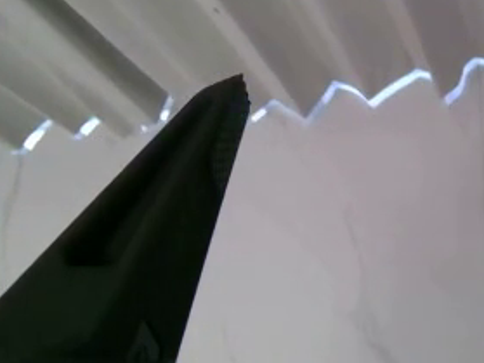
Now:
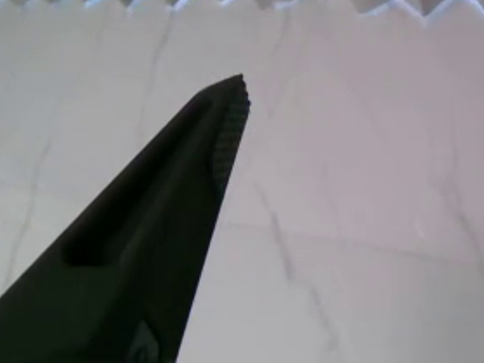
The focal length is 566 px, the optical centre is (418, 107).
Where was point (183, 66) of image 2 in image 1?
[40, 224]
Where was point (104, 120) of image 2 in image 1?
out of view
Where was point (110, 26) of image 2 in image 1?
out of view
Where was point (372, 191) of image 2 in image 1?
[281, 338]
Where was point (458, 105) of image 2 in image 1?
[358, 213]
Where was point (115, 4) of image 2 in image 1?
out of view
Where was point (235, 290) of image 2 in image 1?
out of view
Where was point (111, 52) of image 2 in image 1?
out of view
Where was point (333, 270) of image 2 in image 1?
out of view
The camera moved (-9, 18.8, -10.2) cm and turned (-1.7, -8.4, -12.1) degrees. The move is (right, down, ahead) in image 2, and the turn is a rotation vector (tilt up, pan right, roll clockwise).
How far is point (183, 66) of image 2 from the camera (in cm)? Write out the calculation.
Match in image 1: (40, 224)
Lens distortion: too large to triangulate
Estimated depth ≈ 165.5 cm
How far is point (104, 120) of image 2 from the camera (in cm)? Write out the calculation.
Match in image 1: out of view, so can't triangulate
Estimated depth ≈ 160.7 cm
